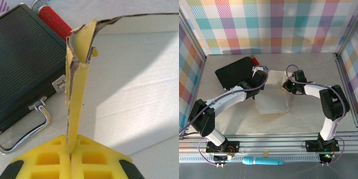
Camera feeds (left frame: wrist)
State whether the red microphone at column 55, row 21 appears left or right of the gripper. Tell me briefly. Confirmed: left.
Please tell me how far I should go up or down in the gripper's own frame to center on the red microphone at column 55, row 21. Use centimetres. Tell me briefly. Go 5.8 cm up.
Gripper needs to go left or right to reach the metal handle at column 23, row 138? Tell me briefly. Left.
60 cm forward along the gripper axis — would that still leave it short of the red microphone at column 55, row 21? Yes or no? No.
